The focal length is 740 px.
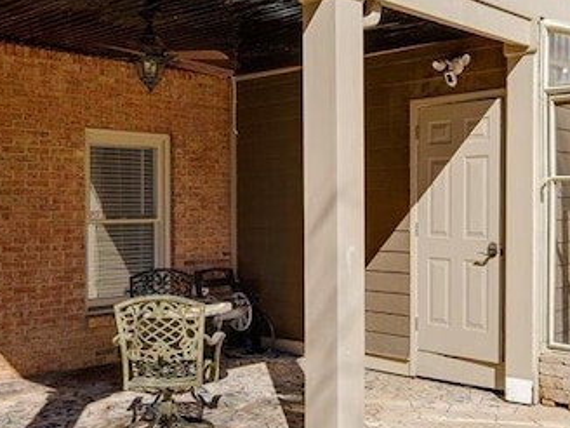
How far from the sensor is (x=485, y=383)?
253 inches

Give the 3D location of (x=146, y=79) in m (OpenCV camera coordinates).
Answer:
(-1.13, -1.12, 6.31)

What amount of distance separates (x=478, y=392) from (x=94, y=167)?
431 centimetres

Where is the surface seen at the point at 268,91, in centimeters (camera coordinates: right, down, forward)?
(-17, -136, 829)

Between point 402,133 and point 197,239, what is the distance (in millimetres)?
2686

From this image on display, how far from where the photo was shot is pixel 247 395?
20.9 ft

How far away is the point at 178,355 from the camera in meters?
4.89

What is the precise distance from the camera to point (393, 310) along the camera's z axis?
7123 mm

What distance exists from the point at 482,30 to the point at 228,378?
12.7ft

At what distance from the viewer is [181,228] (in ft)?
27.1

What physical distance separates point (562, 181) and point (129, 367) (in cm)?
360

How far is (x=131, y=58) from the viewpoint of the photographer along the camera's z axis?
25.2ft

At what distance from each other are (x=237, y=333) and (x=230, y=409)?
93.9 inches

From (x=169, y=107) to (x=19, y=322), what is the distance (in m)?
2.66

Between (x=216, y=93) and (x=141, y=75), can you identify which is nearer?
(x=141, y=75)

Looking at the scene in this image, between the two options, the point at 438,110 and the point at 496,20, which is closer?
the point at 496,20

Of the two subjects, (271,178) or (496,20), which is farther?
(271,178)

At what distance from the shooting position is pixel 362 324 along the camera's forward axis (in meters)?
4.37

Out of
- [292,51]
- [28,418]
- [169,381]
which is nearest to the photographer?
[169,381]

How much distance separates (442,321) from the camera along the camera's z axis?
6731mm

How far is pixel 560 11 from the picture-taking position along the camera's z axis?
246 inches

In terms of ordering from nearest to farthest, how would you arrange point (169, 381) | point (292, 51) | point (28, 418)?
point (169, 381), point (28, 418), point (292, 51)

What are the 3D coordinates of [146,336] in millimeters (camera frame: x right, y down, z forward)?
(-874, 785, 4884)
